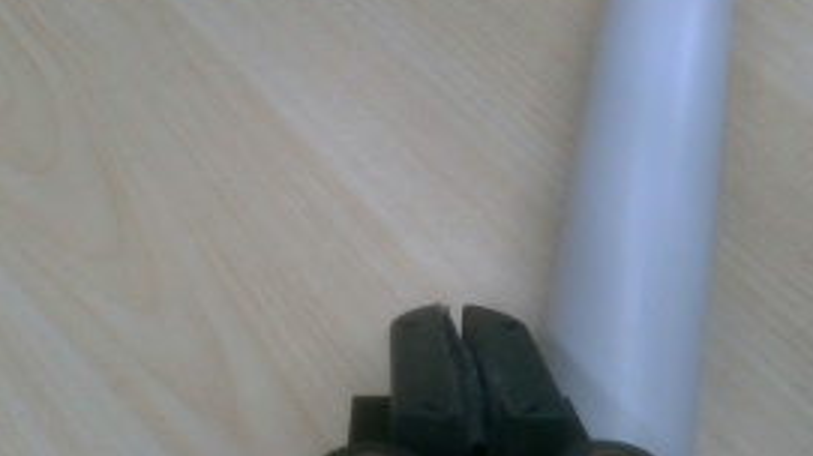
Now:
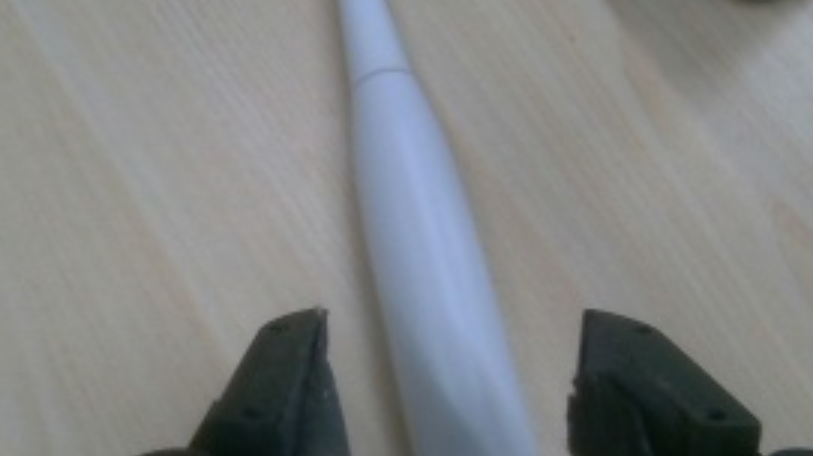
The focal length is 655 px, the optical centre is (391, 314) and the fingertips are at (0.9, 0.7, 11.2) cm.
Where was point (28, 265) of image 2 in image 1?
[179, 184]
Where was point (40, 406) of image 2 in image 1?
[209, 315]
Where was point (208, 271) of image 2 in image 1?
[362, 157]
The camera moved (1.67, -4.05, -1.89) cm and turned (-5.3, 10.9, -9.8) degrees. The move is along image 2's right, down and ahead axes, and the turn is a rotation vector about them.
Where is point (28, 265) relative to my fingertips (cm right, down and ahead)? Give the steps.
Match in image 1: (179, 184)
Lens distortion: small
With the camera's turn undone = (179, 184) rotated by (5.3, -10.9, 9.8) degrees = (58, 56)
Shift in y = 56 - 265 = -209 px
Pixels from centre = 56 - 314 = -258 px
Depth = (focal length × move down - pixels from centre × move ahead) / shift = (655 × (-4.05) - (-258) × (-1.89)) / (-209) = (-2652.75 - 487.62) / (-209) = -3140.37 / (-209) = 15.0 cm
Right of the camera = (x - centre x) × depth / focal length = (28 - 391) × 15.0 / 655 = -8.3 cm
Down from the camera = (y - centre y) × depth / focal length = (265 - 314) × 15.0 / 655 = -1.1 cm
Offset = (right, down, depth) - fingertips = (-8.3, -1.1, 15.0) - (0.9, 0.7, 11.2) = (-9.2, -1.8, 3.8) cm
Between the fingers? no
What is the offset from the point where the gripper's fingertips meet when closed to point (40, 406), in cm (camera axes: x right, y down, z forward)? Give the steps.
Match in image 1: (209, 315)
Lens distortion: small
With the camera's turn undone = (209, 315) rotated by (5.3, -10.9, 9.8) degrees = (72, 207)
Shift in y = 207 - 406 = -199 px
Pixels from centre = 207 - 314 = -107 px
Depth = (focal length × move down - pixels from centre × move ahead) / shift = (655 × (-4.05) - (-107) × (-1.89)) / (-199) = (-2652.75 - 202.23) / (-199) = -2854.98 / (-199) = 14.3 cm
Right of the camera = (x - centre x) × depth / focal length = (40 - 391) × 14.3 / 655 = -7.7 cm
Down from the camera = (y - centre y) × depth / focal length = (406 - 314) × 14.3 / 655 = 2.0 cm
Offset = (right, down, depth) - fingertips = (-7.7, 2.0, 14.3) - (0.9, 0.7, 11.2) = (-8.6, 1.3, 3.1) cm
Between the fingers? no
